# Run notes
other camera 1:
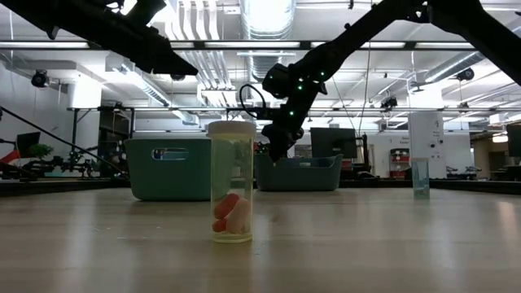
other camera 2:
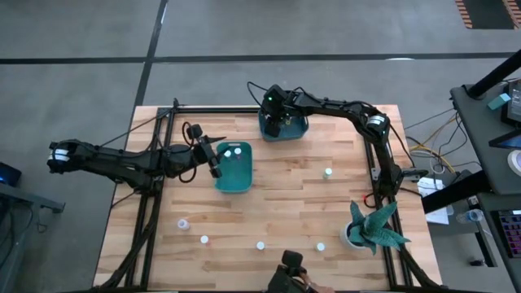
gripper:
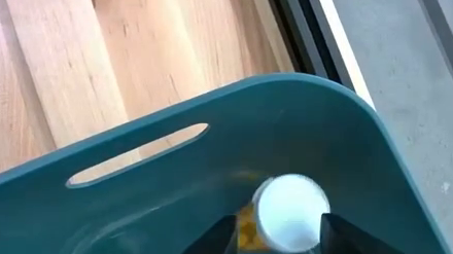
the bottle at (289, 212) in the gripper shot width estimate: 0.026 metres.
